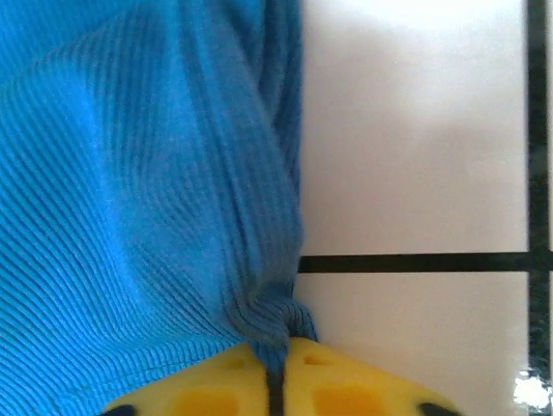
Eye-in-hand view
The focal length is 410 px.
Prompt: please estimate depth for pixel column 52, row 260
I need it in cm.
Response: 9.8 cm

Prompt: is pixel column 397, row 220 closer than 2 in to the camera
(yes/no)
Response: No

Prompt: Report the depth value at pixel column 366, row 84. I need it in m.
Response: 0.085 m

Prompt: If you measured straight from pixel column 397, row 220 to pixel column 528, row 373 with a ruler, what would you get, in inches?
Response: 1.6 in

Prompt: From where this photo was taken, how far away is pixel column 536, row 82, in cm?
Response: 7.7 cm

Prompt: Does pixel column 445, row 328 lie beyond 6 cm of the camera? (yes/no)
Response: Yes

